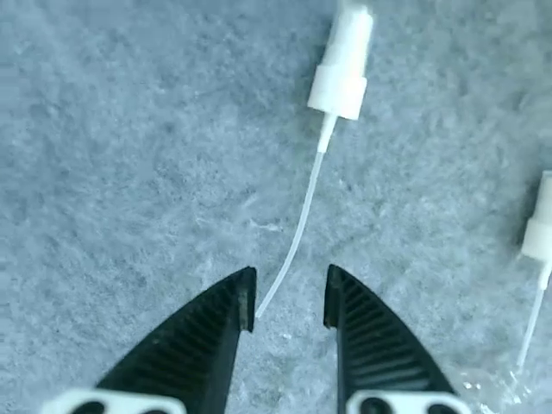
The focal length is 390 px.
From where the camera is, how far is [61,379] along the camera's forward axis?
0.223 m

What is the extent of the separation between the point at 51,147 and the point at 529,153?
9.15 inches

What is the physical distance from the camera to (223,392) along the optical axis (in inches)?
3.76

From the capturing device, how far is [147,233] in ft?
0.660

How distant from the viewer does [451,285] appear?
20.8cm

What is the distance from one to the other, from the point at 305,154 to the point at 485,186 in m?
0.091

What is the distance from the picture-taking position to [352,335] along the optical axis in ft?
0.321

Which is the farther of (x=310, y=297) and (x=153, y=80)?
(x=310, y=297)

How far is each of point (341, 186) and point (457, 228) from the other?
0.064m

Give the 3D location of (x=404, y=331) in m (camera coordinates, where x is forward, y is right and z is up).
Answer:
(0.099, 0.030, -0.032)

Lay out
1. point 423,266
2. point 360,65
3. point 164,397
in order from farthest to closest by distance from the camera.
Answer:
1. point 423,266
2. point 360,65
3. point 164,397

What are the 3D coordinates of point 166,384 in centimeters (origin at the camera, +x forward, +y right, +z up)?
(7.9, -2.5, -3.6)

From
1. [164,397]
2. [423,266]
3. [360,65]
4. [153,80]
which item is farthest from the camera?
[423,266]

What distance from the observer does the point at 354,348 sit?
93 millimetres

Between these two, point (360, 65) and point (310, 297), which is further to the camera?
point (310, 297)

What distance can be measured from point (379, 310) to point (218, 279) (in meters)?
0.117

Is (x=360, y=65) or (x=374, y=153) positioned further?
(x=374, y=153)

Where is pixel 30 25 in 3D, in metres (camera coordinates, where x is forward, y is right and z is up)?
(0.175, -0.116, 0.083)

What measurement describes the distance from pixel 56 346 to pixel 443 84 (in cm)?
24.6

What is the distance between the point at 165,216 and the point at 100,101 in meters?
0.062

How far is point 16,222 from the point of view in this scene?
19.9 centimetres

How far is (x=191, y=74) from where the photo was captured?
18.1 cm

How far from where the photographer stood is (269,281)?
8.18 inches
